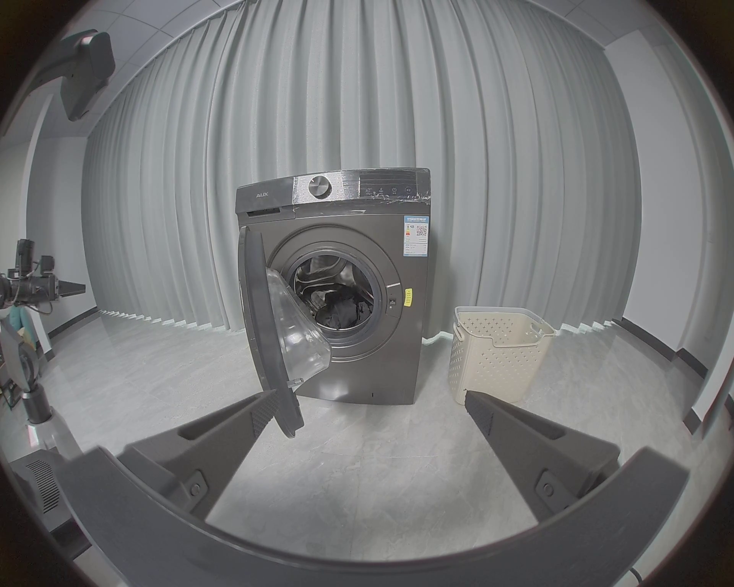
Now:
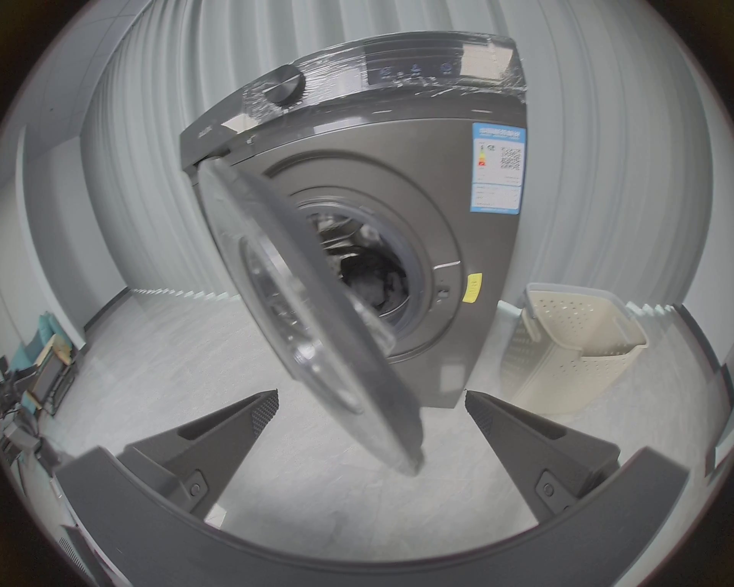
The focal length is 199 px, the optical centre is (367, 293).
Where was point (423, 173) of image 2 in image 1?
[380, 238]
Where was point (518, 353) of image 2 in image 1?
[455, 356]
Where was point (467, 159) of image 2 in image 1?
[401, 232]
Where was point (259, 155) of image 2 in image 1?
[297, 219]
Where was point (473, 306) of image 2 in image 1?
[410, 309]
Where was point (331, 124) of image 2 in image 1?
[338, 211]
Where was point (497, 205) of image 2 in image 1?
[416, 253]
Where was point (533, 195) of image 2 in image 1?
[464, 250]
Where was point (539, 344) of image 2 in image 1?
[464, 341]
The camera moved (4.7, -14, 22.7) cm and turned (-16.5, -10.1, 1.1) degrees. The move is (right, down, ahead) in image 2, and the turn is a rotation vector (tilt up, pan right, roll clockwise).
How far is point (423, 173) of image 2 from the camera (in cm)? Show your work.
In image 1: (380, 238)
Lens distortion: too large to triangulate
Estimated depth: about 21.7 cm
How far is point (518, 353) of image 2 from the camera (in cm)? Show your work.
In image 1: (455, 356)
Lens distortion: too large to triangulate
Estimated depth: about 48.4 cm
